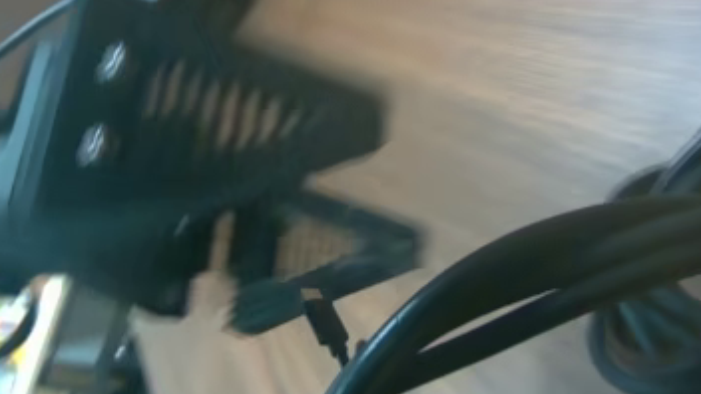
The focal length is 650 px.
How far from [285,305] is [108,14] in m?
0.122

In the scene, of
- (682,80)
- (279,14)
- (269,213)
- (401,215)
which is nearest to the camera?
(269,213)

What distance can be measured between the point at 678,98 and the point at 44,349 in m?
2.065

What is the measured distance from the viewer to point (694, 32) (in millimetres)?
270

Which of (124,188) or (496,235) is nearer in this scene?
(124,188)

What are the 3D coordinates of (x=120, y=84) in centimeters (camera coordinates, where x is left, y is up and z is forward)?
(5.1, 2.5, 14.0)

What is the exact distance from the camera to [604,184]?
0.939 feet

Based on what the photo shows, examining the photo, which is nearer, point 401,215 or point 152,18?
point 152,18

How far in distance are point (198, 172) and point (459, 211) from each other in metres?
0.238

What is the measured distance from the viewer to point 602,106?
297 mm

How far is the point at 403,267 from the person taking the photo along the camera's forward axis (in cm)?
23.1

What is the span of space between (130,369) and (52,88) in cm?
242.6

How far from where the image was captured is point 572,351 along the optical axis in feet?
0.905

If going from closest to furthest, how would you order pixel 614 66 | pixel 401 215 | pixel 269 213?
pixel 269 213 → pixel 614 66 → pixel 401 215

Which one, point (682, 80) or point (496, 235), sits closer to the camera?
point (682, 80)

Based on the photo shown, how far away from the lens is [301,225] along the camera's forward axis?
23.4 cm

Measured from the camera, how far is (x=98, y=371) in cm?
232.7

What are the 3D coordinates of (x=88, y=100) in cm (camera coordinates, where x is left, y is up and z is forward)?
(5.7, 2.1, 13.7)

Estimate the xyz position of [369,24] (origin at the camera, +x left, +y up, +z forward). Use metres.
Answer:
(-0.014, 0.131, 0.498)

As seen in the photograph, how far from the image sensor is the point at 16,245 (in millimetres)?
135

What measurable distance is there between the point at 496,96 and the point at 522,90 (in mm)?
19

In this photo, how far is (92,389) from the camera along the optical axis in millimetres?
2324

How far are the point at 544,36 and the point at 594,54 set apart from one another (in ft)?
0.121
